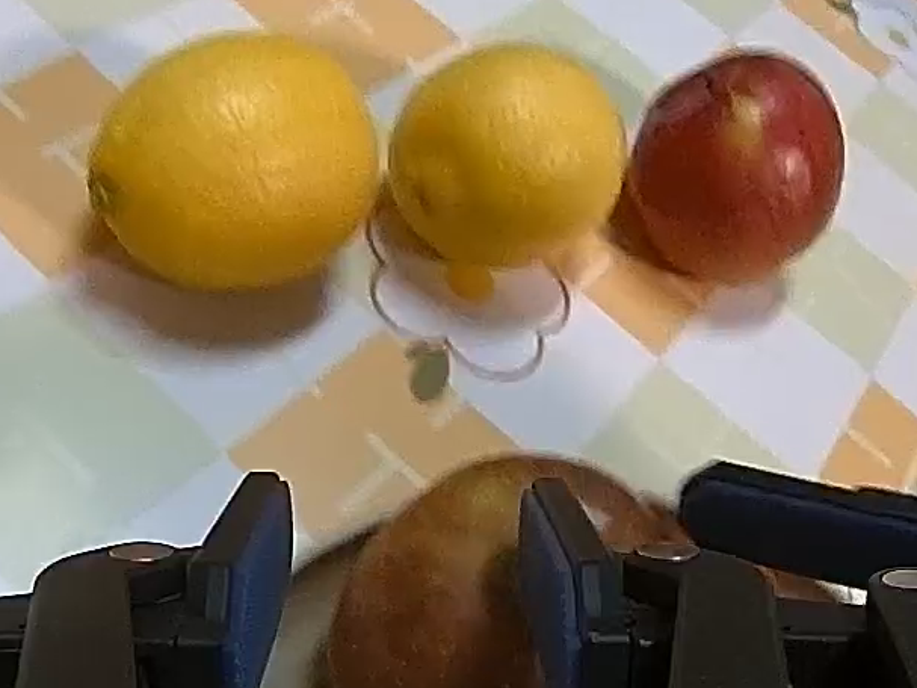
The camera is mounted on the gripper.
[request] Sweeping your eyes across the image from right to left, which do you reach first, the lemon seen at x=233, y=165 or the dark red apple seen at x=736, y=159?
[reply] the dark red apple
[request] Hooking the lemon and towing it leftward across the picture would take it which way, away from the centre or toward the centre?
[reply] away from the centre
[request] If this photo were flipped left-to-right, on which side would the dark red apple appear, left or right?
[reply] left
